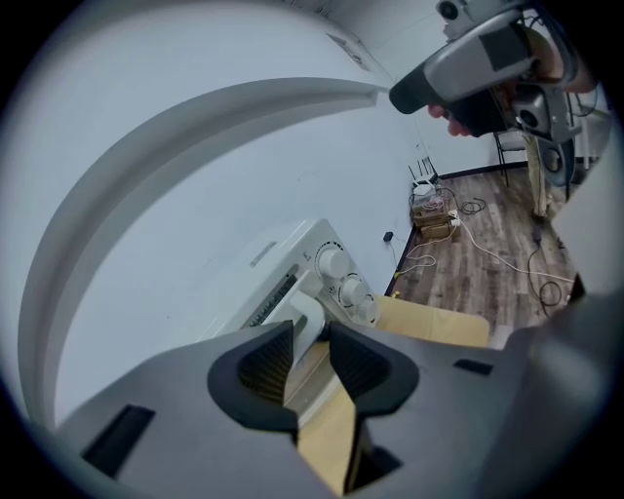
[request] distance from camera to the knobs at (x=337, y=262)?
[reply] 18.4 cm
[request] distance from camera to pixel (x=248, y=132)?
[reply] 50.6 cm
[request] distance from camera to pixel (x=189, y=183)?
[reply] 40.3 cm
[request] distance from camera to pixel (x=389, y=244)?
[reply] 109.4 cm
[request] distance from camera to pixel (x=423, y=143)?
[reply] 151.0 cm
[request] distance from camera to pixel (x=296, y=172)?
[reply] 63.9 cm
